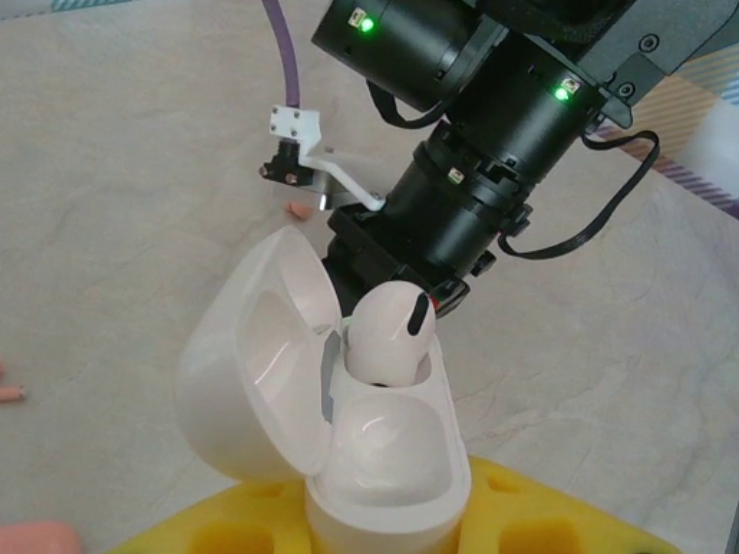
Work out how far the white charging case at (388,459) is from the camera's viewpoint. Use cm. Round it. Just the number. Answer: 7
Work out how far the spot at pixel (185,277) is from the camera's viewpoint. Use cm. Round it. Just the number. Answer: 37
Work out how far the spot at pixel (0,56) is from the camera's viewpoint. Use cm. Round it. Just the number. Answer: 48
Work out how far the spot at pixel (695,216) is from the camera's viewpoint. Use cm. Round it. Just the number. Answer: 59
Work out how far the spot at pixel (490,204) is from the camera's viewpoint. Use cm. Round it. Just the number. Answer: 26
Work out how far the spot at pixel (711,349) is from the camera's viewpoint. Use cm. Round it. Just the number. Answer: 44
